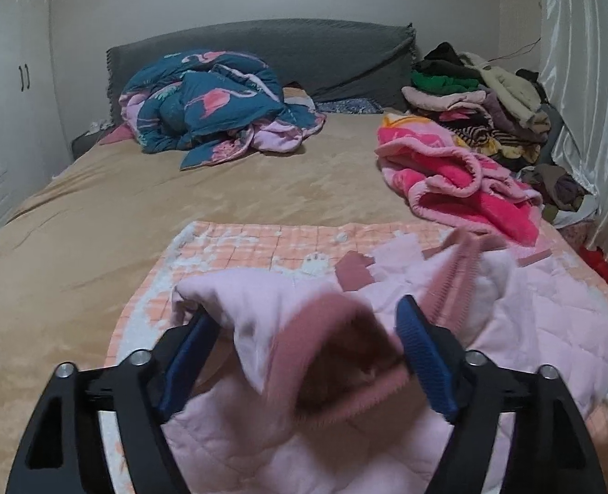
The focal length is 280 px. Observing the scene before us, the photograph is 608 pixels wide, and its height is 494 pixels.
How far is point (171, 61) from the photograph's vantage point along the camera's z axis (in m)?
1.078

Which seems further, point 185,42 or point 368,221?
point 185,42

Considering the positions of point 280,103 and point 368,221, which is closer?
point 368,221

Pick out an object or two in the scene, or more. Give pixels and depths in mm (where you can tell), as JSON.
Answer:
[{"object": "bright pink fleece garment", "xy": [459, 181], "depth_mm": 606}, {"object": "curtain", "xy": [606, 98]}, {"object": "tan bedspread", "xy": [76, 259], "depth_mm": 511}, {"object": "teal flamingo quilt", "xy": [210, 102], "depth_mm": 895}]

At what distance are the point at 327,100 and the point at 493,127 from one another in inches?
42.06

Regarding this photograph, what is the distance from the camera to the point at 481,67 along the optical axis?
1300 mm

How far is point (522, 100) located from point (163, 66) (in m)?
2.038

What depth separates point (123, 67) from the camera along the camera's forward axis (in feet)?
4.515

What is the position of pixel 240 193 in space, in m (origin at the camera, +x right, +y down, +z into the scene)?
(-0.169, -0.141, 0.739)

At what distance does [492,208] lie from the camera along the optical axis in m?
0.581

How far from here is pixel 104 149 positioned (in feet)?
3.942

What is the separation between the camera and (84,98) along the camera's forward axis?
62.69 inches

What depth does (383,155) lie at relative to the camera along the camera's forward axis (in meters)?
0.816

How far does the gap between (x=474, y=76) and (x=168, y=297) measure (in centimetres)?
188.8

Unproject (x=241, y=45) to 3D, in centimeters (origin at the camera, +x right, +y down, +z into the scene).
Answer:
(-40.3, -127.4, 144.8)

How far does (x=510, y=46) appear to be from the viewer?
136.7 cm

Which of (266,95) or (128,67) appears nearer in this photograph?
(266,95)

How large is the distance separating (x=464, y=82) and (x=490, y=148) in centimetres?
42.9
